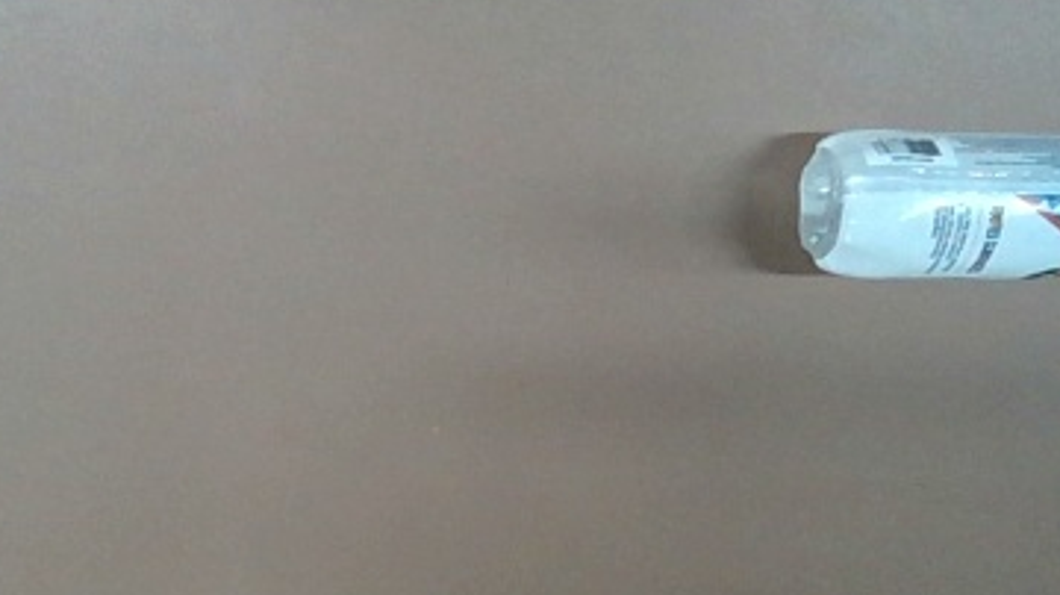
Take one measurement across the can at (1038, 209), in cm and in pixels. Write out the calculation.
Actual size ≈ 6.9 cm
Edges: (1038, 274), (1040, 135)
Size in pixels = sqrt((1040 - 1038)^2 + (274 - 135)^2) = 139 px
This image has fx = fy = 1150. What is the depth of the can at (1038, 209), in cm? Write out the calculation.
Depth = focal length * actual size / size in pixels = 1150 * 6.9 / 139 = 57.1 cm
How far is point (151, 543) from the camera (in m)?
0.655
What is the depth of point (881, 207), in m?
0.549
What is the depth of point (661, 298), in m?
0.632
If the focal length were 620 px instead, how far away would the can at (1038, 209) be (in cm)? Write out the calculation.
Depth = focal length * actual size / size in pixels = 620 * 6.9 / 139 = 30.8 cm
